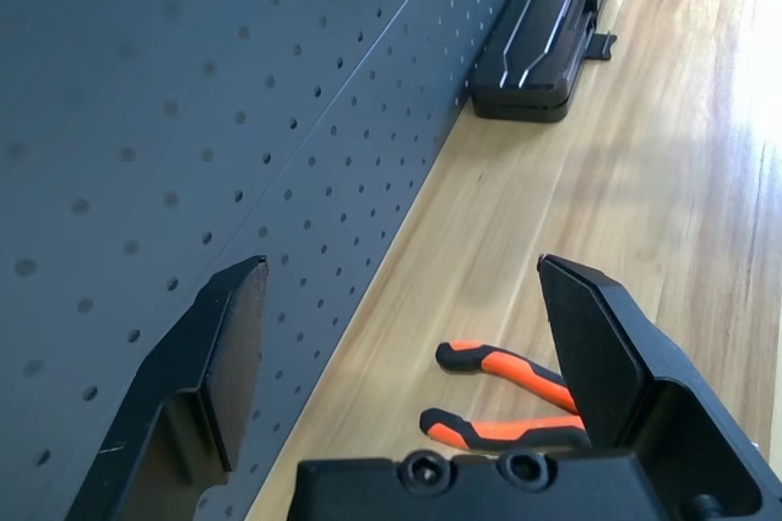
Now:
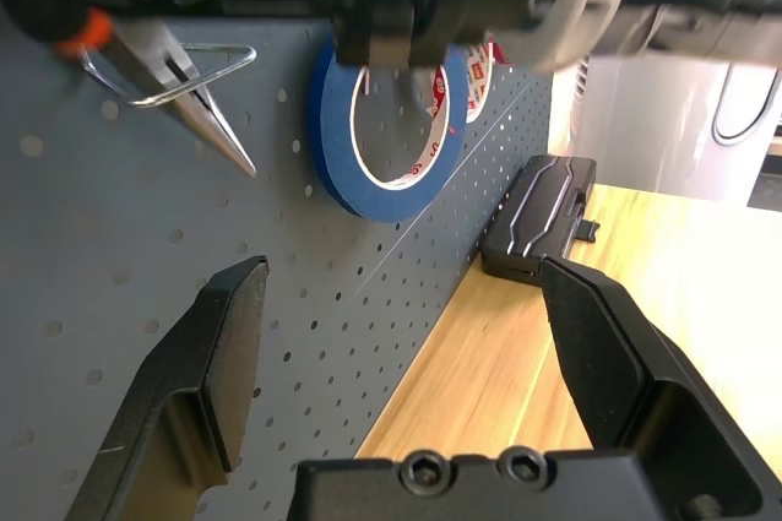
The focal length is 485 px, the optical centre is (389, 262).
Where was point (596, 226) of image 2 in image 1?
[612, 39]
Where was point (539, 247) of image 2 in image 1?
[539, 72]
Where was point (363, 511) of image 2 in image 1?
on the gripper
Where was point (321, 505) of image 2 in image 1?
on the gripper
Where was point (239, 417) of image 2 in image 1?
on the gripper
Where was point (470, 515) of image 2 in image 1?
on the gripper
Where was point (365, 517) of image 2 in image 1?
on the gripper
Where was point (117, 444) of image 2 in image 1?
on the gripper
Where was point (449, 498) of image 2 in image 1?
on the gripper
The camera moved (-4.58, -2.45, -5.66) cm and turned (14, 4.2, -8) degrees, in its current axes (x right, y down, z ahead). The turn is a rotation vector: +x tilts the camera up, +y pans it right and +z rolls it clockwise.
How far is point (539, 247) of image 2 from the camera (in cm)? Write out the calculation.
Same point in image 1: (539, 72)
Lens distortion: small
Corrected for the turn = (539, 72) rotated by (-14, -4.2, 8) degrees = (509, 219)
Shift in x = 509 − 539 = -30 px
Pixels from centre = 509 − 389 = 120 px
Depth = (focal length × move right − pixels from centre × move ahead) ÷ shift = (485 × (-4.58) − 120 × (-5.66)) ÷ (-30) = (-2221.3 − (-679.2)) ÷ (-30) = -1542.1 ÷ (-30) = 51.4 cm
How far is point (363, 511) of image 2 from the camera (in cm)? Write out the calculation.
Same point in image 1: it moves with the camera, so can't triangulate
Depth by eye ≈ 5.7 cm
